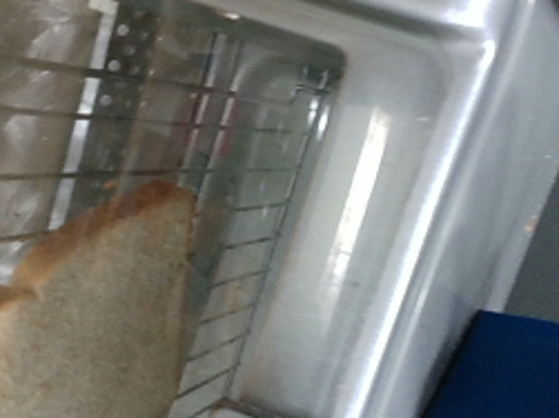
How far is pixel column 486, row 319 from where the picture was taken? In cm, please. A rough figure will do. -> 20 cm
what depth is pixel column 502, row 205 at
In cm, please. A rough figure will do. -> 18 cm
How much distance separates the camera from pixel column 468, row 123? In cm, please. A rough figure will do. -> 12 cm
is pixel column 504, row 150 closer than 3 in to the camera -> nope
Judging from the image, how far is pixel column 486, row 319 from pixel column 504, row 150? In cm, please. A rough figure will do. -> 7 cm
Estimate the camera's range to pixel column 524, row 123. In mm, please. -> 159 mm
